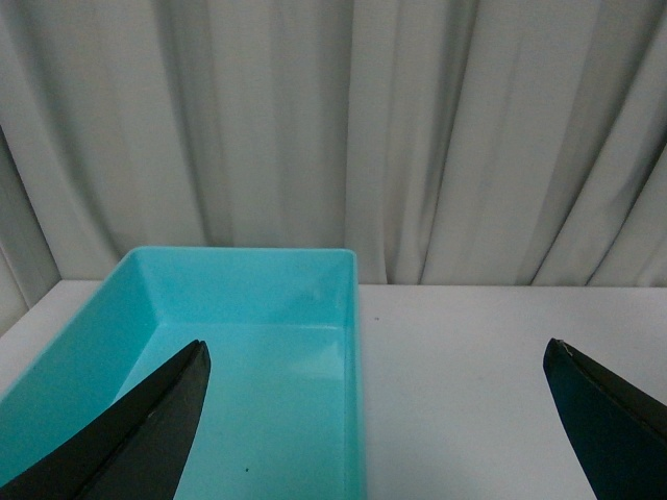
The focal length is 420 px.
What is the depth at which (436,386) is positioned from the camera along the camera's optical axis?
1.373ft

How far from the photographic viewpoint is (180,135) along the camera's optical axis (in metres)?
0.44

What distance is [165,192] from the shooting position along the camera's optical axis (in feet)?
1.55

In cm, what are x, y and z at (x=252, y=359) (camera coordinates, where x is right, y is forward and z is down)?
(-8.5, 43.8, 10.9)

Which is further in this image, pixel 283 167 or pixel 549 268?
pixel 549 268

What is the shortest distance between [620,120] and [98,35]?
527mm

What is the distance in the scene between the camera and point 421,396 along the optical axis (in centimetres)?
40.8

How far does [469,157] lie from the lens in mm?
449

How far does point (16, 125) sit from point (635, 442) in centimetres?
56.0

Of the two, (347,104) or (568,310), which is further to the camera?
(568,310)

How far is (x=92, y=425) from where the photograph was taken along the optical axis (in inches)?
2.75

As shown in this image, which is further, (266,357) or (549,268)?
(549,268)

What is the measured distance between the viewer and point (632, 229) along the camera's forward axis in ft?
1.68

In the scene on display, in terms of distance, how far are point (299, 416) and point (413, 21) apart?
37.6cm

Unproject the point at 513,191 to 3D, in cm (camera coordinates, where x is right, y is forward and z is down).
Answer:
(20.5, 47.2, -7.4)

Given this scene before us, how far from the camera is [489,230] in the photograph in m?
0.51

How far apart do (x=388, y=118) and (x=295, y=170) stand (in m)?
0.12

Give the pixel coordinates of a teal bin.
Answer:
(105, 345)
